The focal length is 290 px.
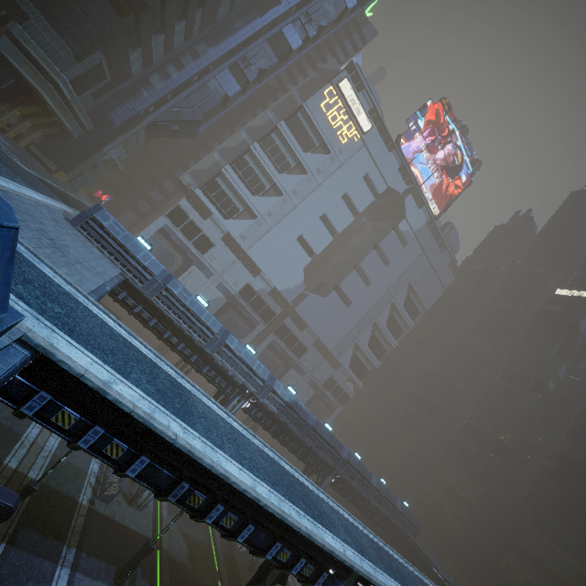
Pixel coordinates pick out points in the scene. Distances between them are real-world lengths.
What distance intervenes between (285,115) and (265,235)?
69.9ft

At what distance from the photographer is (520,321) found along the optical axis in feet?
198

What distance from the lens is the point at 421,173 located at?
60625 millimetres

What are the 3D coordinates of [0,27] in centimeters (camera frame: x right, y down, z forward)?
(-2034, -1843, 2038)

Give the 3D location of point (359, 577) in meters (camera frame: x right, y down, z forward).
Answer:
(2.51, 10.74, 11.07)

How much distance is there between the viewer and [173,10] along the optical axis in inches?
1073

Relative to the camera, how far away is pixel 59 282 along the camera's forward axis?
878cm

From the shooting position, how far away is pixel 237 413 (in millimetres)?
70500

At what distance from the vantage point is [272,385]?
24969 mm

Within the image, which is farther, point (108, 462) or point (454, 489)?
point (454, 489)

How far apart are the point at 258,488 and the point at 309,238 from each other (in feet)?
154

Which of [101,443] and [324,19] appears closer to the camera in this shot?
[101,443]

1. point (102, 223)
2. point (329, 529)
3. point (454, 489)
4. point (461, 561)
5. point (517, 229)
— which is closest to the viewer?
point (329, 529)

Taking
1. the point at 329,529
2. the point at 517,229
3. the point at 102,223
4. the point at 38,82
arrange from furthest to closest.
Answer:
the point at 517,229 > the point at 38,82 > the point at 102,223 > the point at 329,529

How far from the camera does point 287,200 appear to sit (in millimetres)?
49844

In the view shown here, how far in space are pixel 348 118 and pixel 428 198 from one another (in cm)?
2399

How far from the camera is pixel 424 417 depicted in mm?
54812

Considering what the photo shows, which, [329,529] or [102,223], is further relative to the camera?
[102,223]

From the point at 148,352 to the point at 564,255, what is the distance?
8529cm

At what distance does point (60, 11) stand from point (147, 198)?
112ft

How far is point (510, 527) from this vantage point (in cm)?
3909

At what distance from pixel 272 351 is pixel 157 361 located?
4326 centimetres

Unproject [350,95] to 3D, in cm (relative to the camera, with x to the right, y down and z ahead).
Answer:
(1002, -3453, 5128)
